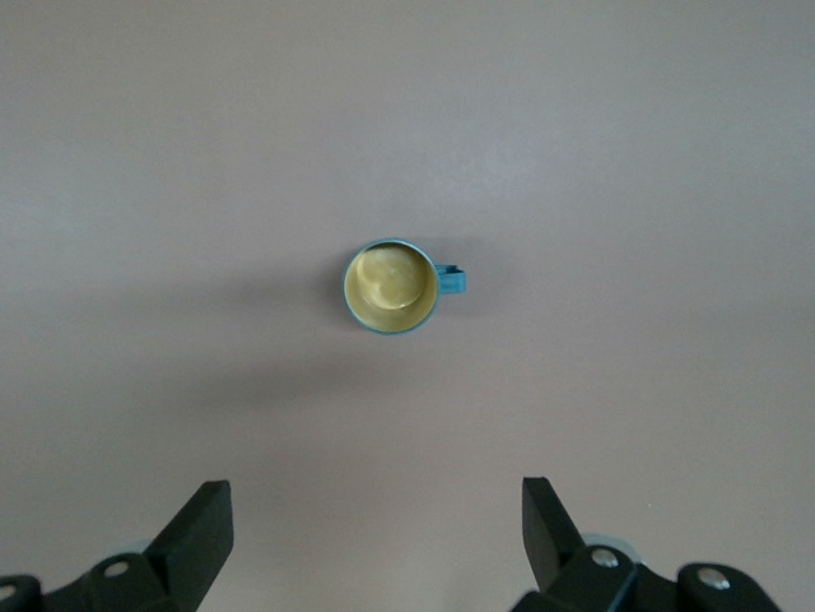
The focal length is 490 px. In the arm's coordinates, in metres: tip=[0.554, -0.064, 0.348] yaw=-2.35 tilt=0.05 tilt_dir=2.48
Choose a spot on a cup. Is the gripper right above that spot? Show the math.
Cup: at (395, 283)
Going straight down, the gripper lands at: (394, 308)
Offset right in the picture ≈ 0.002 m
Offset up in the picture ≈ 0.025 m
Picture right, in the arm's axes = (cos(yaw), sin(yaw)) = (cos(-2.35), sin(-2.35)) = (-0.703, -0.711)
Picture up, in the arm's axes = (-sin(yaw), cos(yaw)) = (0.711, -0.703)
Move = offset right × picture right + offset up × picture up = 0.002 × (-0.703, -0.711) + 0.025 × (0.711, -0.703) = (0.016, -0.019) m
Goal = tip + move = (0.554, -0.064) + (0.016, -0.019) = (0.570, -0.083) m
Distance to move = √(0.016² + (-0.019)²) = 0.025 m
Lined up (within 0.02 m)? 0.025 ≥ 0.02, so no
